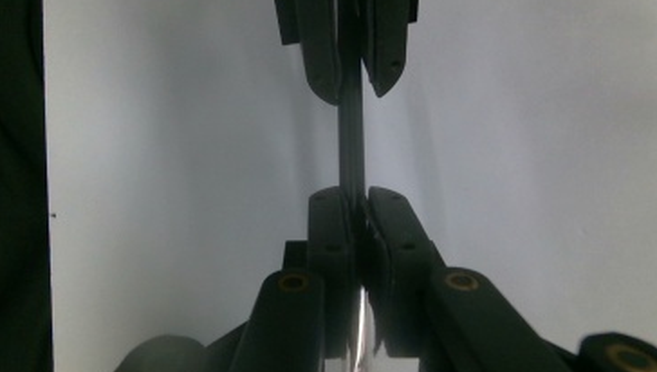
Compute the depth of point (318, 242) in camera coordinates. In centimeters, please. It's roughly 7.6 cm from the lens.
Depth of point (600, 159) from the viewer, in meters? Its depth is about 0.171 m.
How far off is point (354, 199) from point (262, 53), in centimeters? Roughly 10.8 cm in a straight line.
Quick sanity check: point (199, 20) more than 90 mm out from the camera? yes
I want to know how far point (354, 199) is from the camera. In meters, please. The depth is 0.091 m.
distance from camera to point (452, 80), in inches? 6.8 in, roughly.
